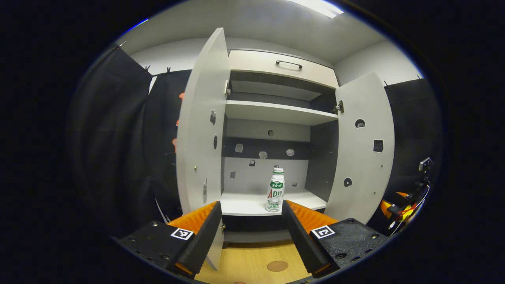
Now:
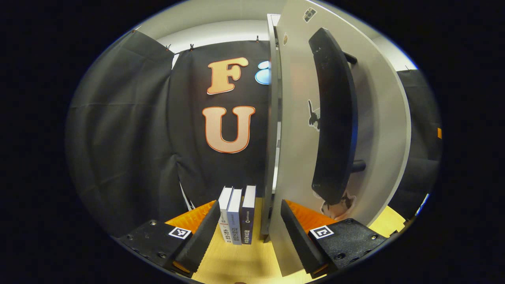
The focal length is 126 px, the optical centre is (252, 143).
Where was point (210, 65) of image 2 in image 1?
[180, 96]
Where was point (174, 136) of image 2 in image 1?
[149, 159]
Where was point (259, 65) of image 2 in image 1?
hidden
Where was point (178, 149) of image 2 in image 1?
[152, 171]
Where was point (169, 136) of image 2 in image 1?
[145, 158]
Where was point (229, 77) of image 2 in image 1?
hidden
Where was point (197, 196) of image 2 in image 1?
[169, 209]
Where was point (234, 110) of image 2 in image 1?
hidden
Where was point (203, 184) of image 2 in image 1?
[174, 200]
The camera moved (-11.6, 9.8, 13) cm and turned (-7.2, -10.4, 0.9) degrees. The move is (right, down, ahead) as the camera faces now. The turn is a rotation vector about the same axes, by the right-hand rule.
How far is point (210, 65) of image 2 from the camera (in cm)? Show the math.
In image 1: (180, 96)
Lens distortion: too large to triangulate
Estimated depth ≈ 66.9 cm
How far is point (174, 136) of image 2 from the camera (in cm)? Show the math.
In image 1: (149, 159)
Lens distortion: too large to triangulate
Estimated depth ≈ 70.3 cm
